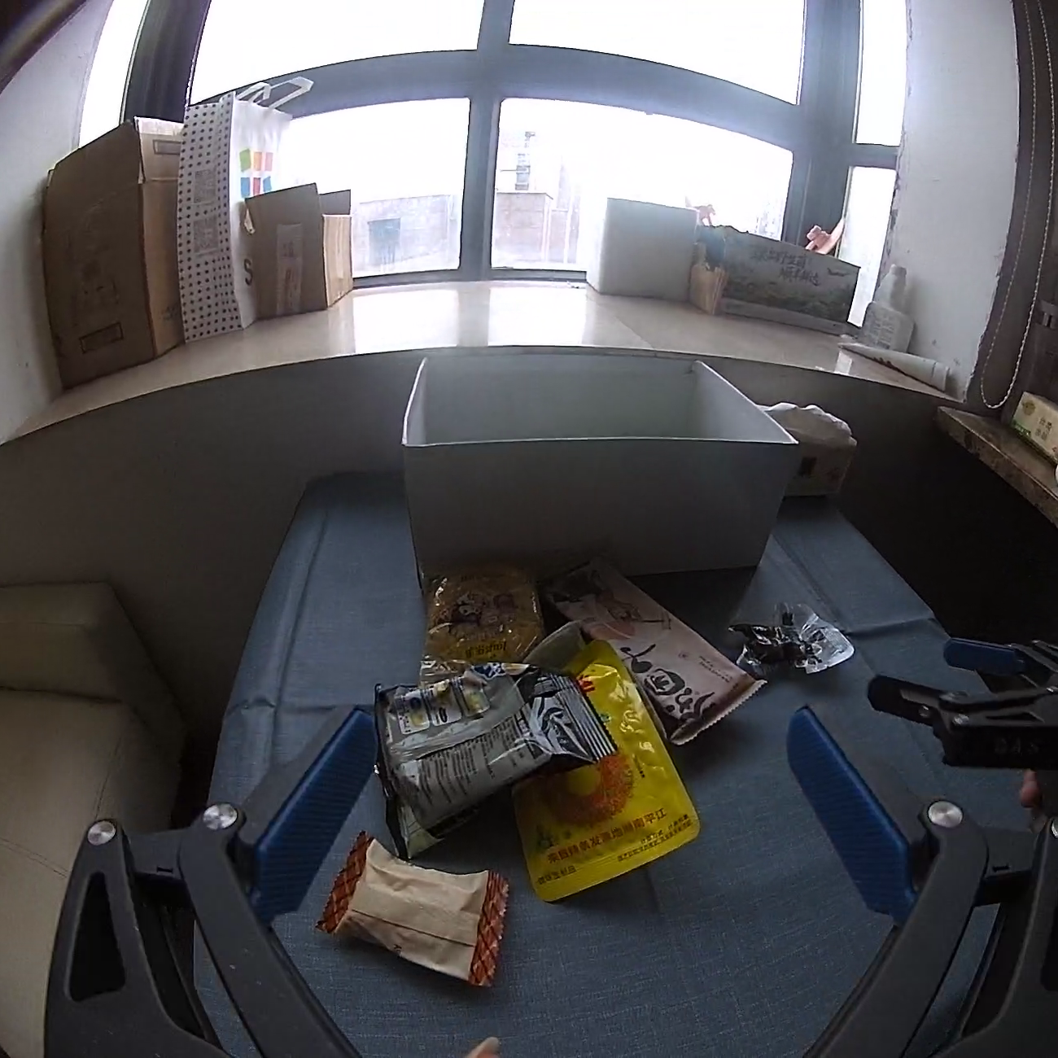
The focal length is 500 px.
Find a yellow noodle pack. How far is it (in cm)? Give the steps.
Pixel: (481, 611)
Opposite edges: (426, 632), (538, 612)
Apparent span = √((538 − 426)² + (632 − 612)²) = 114 px
Physical span ≈ 7.5 cm
Distance = focal length × physical span ÷ apparent span = 500 × 7.5 ÷ 114 = 32.9 cm
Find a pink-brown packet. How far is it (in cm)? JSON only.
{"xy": [660, 652], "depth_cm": 30.9}
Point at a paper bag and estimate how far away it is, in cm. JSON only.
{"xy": [229, 212], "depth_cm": 43.9}
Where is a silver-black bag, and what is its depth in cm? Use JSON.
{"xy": [473, 745], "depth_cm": 23.7}
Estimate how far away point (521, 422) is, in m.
0.505
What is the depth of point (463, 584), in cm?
33.6
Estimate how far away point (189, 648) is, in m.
0.580
